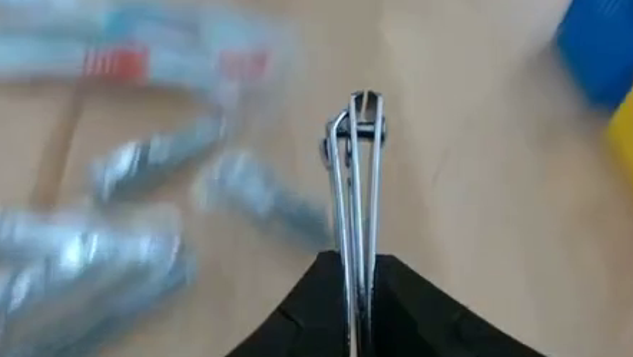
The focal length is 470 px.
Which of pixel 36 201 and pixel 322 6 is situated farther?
pixel 322 6

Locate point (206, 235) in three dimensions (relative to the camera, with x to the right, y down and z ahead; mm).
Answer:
(-50, 26, 210)

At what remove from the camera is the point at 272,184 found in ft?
0.765

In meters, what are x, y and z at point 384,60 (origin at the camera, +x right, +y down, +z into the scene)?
(0.048, -0.082, 0.328)

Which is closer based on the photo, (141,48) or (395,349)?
(395,349)

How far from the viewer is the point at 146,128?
0.237 meters

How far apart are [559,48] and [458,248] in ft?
0.848

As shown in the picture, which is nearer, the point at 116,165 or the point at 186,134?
the point at 116,165

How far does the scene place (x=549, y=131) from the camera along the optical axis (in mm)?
331

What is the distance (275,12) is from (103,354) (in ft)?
0.814

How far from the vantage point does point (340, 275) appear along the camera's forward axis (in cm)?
9.0

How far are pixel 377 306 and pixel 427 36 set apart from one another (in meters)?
0.315

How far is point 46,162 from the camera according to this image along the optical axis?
0.209 meters

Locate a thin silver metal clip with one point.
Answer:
(351, 177)

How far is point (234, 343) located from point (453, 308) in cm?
13.1

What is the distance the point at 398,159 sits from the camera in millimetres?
273

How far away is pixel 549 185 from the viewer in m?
0.296

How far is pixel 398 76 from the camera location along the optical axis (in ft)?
1.054
